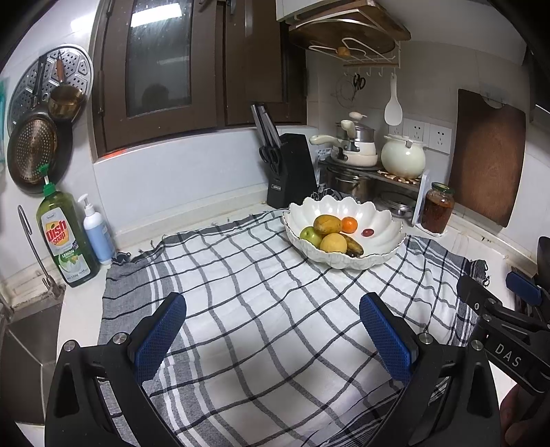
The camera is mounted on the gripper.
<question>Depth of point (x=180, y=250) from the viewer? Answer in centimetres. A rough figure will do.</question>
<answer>Roughly 48 cm</answer>
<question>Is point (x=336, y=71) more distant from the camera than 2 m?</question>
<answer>No</answer>
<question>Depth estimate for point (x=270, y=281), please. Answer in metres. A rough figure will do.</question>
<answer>Roughly 0.39 m</answer>
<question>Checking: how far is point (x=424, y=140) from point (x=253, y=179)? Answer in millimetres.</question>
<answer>Roughly 633 mm</answer>
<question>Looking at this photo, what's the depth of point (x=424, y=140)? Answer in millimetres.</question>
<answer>Roughly 551 mm</answer>
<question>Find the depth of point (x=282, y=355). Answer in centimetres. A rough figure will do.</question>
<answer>Roughly 26 cm</answer>
